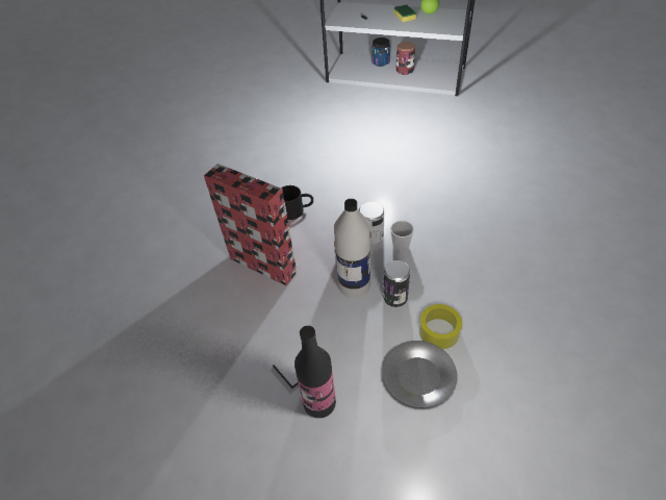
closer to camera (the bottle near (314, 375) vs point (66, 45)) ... The bottle near (314, 375)
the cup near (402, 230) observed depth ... 1.5 metres
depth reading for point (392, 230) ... 1.4 metres
